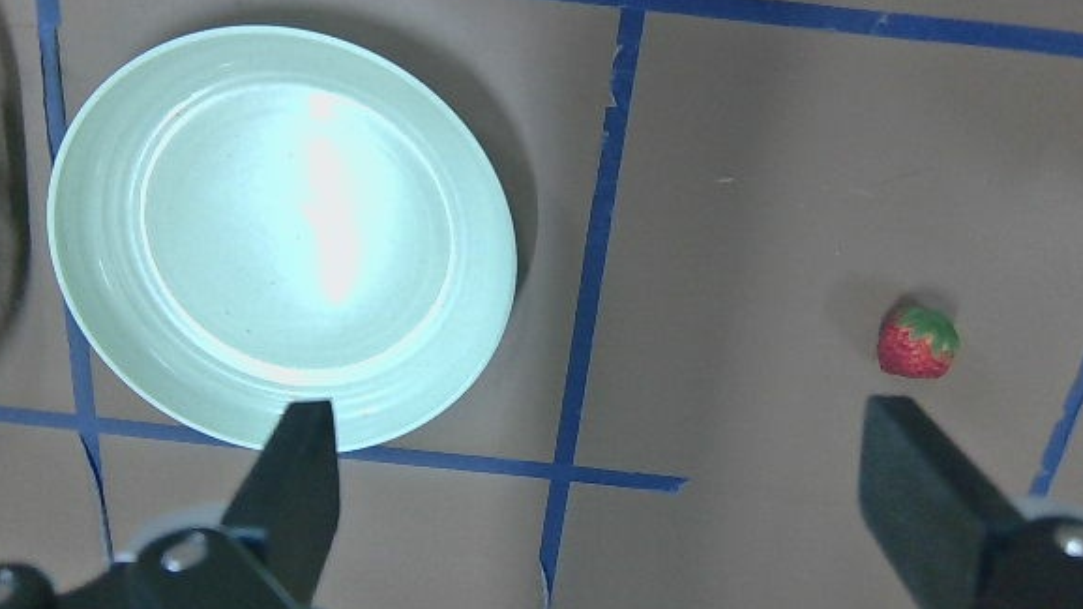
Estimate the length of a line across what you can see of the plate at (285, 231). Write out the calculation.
Real size ≈ 19.4 cm
Opposite edges: (49, 239), (514, 239)
Apparent size = 514 − 49 = 465 px
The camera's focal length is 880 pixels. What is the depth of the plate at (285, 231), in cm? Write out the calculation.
Distance from the camera = focal length × real size ÷ apparent size = 880 × 19.4 ÷ 465 = 36.7 cm
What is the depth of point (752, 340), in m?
0.408
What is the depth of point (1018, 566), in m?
0.098
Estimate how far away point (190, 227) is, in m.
0.384
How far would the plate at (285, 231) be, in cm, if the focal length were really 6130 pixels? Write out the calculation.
Distance from the camera = focal length × real size ÷ apparent size = 6130 × 19.4 ÷ 465 = 255.7 cm
